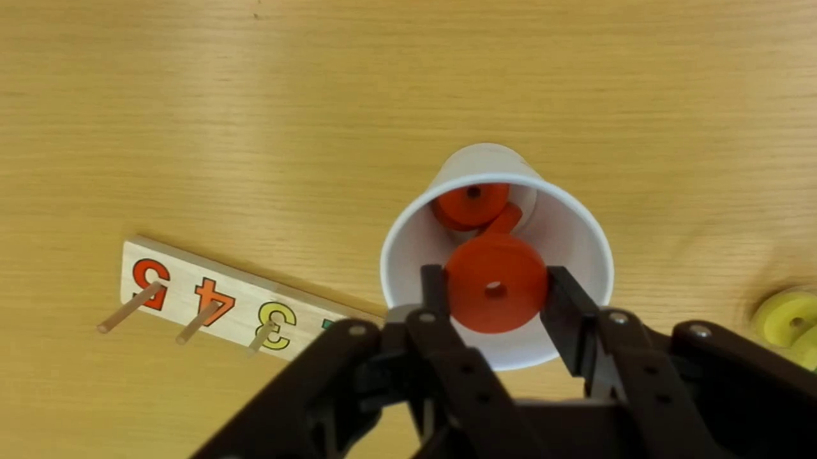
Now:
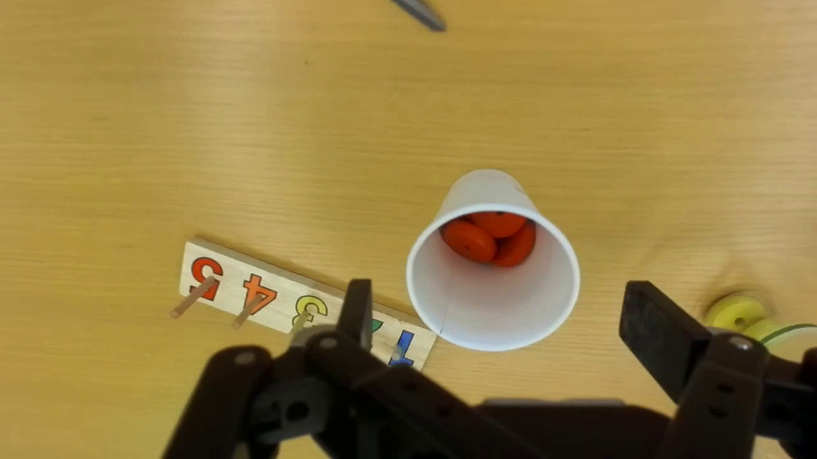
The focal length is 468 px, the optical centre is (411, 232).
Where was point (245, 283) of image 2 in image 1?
[197, 289]
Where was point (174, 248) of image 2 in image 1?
[112, 249]
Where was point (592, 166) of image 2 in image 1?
[610, 135]
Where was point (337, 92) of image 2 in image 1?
[297, 51]
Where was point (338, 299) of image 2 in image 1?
[309, 305]
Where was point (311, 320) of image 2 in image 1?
[277, 331]
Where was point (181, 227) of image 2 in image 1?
[119, 224]
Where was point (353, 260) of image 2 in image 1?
[325, 258]
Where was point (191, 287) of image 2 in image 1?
[134, 294]
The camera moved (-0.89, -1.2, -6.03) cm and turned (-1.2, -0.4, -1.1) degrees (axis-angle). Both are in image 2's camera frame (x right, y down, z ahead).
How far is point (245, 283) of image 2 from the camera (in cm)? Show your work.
Same point in image 1: (197, 289)
Lens distortion: small
Corrected for the turn = (197, 289) rotated by (1.2, 0.4, 1.1) degrees = (200, 275)
Parallax in x = 200 - 245 = -45 px
Pixels from centre = 200 - 411 = -211 px
Depth = (focal length * move right - pixels from centre * move ahead) / parallax = (468 * (-0.89) - (-211) * (-6.03)) / (-45) = (-416.52 - 1272.33) / (-45) = -1688.85 / (-45) = 37.5 cm
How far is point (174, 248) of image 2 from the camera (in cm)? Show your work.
Same point in image 1: (112, 249)
Lens distortion: small
Corrected for the turn = (112, 249) rotated by (1.2, 0.4, 1.1) degrees = (117, 233)
Parallax in x = 117 - 174 = -57 px
Pixels from centre = 117 - 411 = -294 px
Depth = (focal length * move right - pixels from centre * move ahead) / parallax = (468 * (-0.89) - (-294) * (-6.03)) / (-57) = (-416.52 - 1772.82) / (-57) = -2189.34 / (-57) = 38.4 cm
